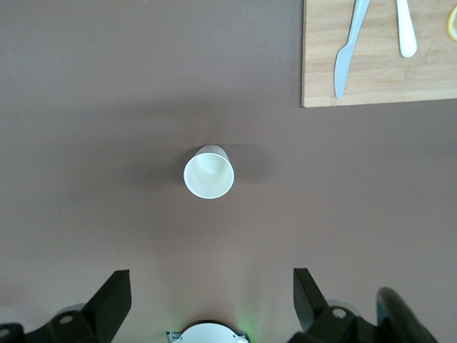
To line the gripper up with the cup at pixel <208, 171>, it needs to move 2.4 centimeters left.
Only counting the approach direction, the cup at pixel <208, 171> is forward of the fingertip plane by 33.4 centimeters.
